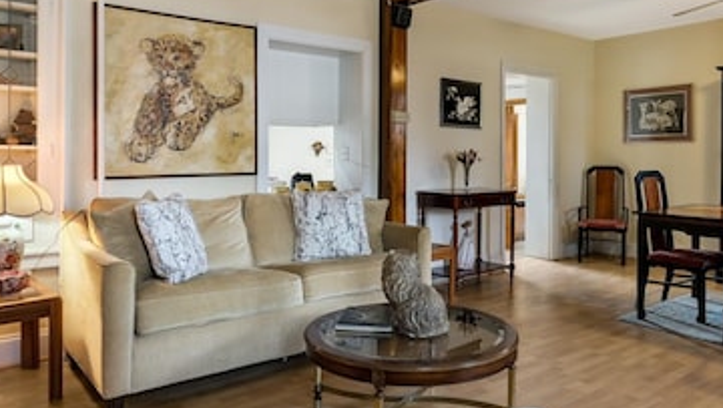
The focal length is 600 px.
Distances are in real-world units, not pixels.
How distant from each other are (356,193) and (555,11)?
2.99 meters

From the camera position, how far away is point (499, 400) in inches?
111

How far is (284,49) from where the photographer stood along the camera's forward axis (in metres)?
4.81

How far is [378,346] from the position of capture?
232cm

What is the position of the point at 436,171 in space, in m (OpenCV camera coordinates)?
(0.71, -0.30, 5.53)

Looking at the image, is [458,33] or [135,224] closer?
[135,224]

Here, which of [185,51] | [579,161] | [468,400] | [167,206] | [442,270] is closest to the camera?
[468,400]

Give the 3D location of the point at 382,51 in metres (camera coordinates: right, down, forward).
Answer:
(0.18, -1.29, 4.96)

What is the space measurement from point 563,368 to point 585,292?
1948mm

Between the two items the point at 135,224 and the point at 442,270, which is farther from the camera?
the point at 442,270

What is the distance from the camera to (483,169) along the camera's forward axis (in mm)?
5897

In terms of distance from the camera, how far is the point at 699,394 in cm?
289

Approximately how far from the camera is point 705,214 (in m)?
4.14

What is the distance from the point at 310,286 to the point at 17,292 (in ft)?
4.62

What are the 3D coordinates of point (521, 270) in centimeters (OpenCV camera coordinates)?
(162, 66, 600)

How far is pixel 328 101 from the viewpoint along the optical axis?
517cm

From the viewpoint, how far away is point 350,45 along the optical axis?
479 cm

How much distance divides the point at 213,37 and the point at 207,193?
107 cm

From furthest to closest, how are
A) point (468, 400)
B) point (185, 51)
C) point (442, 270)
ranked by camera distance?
1. point (442, 270)
2. point (185, 51)
3. point (468, 400)

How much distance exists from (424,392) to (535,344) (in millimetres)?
1059

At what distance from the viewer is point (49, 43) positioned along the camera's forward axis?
3441 mm

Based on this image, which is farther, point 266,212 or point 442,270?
point 442,270

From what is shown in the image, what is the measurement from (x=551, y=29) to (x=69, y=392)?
5550 mm
